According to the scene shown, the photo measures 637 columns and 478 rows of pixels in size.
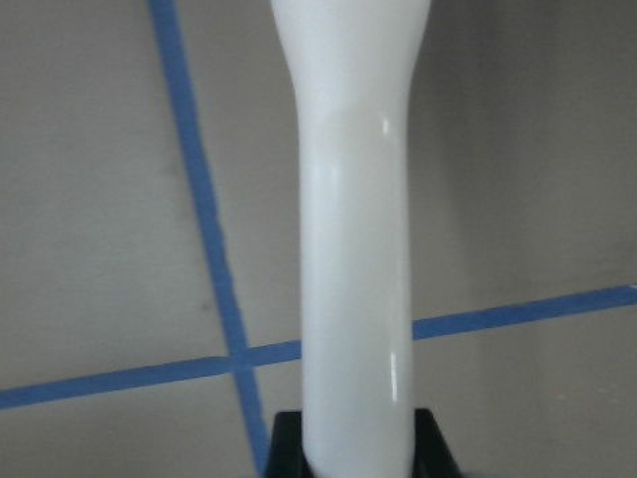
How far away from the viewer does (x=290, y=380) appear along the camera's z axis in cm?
28.4

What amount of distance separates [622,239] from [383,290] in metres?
0.168

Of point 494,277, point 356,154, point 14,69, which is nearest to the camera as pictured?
point 356,154

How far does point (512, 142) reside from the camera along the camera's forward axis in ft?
0.803

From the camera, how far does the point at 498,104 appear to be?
239 millimetres

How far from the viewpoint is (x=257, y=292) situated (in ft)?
0.872

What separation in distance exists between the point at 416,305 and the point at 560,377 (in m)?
0.078

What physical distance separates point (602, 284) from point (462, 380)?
74 mm

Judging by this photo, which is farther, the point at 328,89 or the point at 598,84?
the point at 598,84

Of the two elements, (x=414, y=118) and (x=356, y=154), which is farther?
(x=414, y=118)

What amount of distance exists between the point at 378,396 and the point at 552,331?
0.169m

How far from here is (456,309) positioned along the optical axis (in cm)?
27.3

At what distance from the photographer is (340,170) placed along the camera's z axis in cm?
13.8

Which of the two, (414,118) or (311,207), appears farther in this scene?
(414,118)

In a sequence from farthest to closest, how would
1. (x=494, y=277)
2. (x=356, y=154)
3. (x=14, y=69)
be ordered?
(x=494, y=277), (x=14, y=69), (x=356, y=154)

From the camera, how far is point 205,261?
259 mm

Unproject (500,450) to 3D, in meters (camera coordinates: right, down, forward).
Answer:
(0.087, 0.101, 0.305)

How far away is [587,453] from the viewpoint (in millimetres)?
308

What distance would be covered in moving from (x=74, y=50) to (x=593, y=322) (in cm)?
24.0

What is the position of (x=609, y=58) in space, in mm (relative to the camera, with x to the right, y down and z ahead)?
(108, -67, 233)

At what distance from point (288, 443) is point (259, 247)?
0.126 meters

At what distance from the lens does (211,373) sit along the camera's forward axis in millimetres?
281

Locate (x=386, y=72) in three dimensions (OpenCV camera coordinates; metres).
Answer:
(0.015, -0.037, 0.139)
